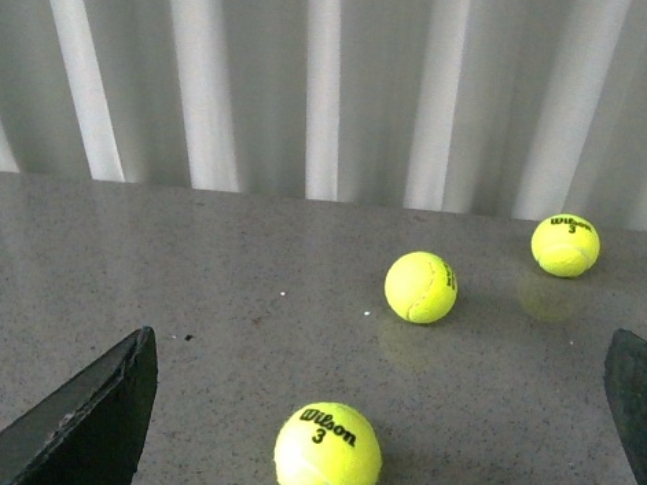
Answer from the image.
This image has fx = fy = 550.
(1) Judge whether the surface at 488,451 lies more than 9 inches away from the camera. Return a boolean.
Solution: True
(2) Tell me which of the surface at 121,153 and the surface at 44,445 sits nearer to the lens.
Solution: surface at 44,445
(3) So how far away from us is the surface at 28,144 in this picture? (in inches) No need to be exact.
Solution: 31
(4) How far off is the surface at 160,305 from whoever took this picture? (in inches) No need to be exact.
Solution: 21
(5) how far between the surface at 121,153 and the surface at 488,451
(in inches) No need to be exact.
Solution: 23
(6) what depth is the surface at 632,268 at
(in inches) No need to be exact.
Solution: 25
